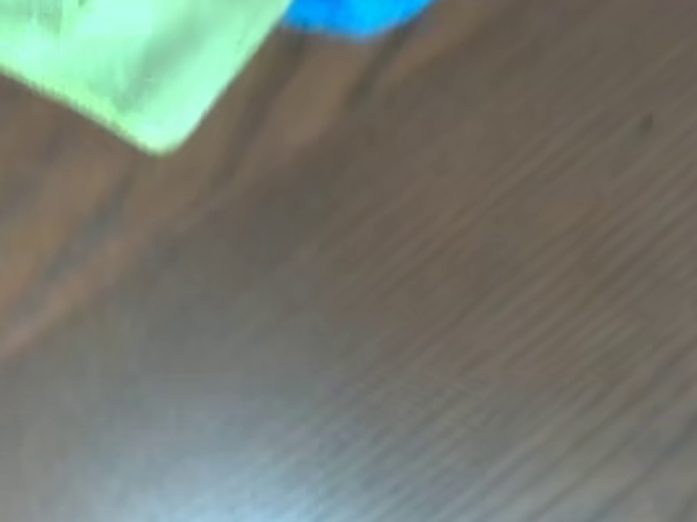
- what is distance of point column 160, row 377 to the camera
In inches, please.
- Depth: 10.7 in.
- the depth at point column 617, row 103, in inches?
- It's roughly 10.3 in from the lens.
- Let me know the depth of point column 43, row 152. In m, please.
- Somewhere near 0.264 m.
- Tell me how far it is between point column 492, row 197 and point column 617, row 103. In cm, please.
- Estimated: 4.6 cm.
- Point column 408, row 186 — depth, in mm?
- The depth is 264 mm.
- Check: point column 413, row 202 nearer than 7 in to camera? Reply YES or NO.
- NO.
